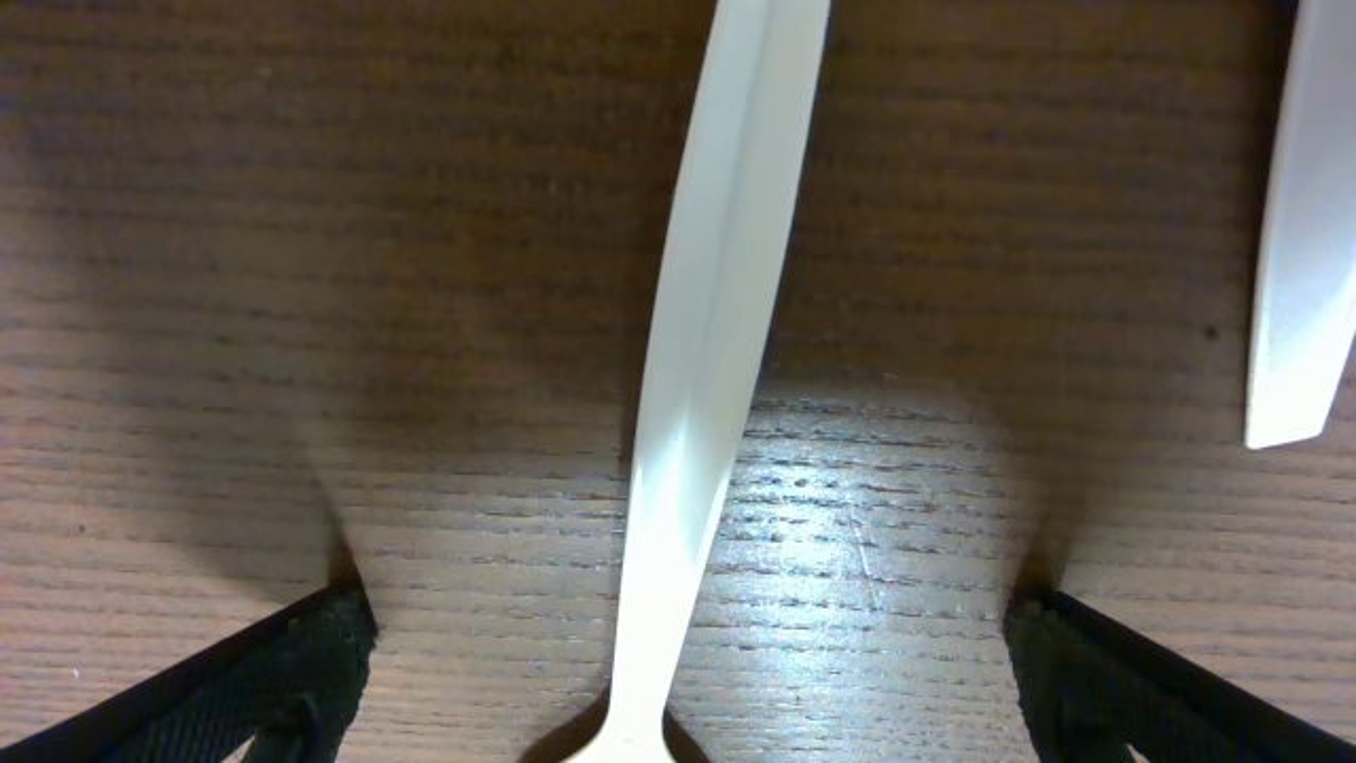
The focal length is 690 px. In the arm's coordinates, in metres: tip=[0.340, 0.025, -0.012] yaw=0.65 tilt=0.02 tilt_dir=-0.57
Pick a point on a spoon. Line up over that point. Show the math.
Spoon: pixel (765, 45)
Spot straight below the gripper: (675, 624)
Error right in the picture ≈ 0.008 m
Error up in the picture ≈ 0.072 m
Picture right, in the arm's axes = (cos(yaw), sin(yaw)) = (cos(0.65), sin(0.65)) = (0.796, 0.605)
Picture up, in the arm's axes = (-sin(yaw), cos(yaw)) = (-0.605, 0.796)
Move = error right · picture right + error up · picture up = 0.008 · (0.796, 0.605) + 0.072 · (-0.605, 0.796) = (-0.037, 0.062) m
New position = tip + move = (0.340, 0.025) + (-0.037, 0.062) = (0.303, 0.087) m
Length of the move = √((-0.037)² + 0.062²) = 0.072 m
Already lined up (within 0.02 m)? 0.072 ≥ 0.02, so no
